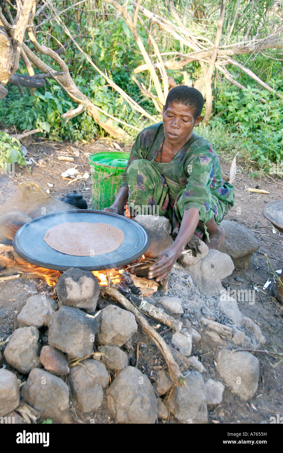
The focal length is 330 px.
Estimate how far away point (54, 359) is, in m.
1.619
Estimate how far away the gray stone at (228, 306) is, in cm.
231.1
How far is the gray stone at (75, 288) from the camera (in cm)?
174.8
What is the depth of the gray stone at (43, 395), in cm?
153.6
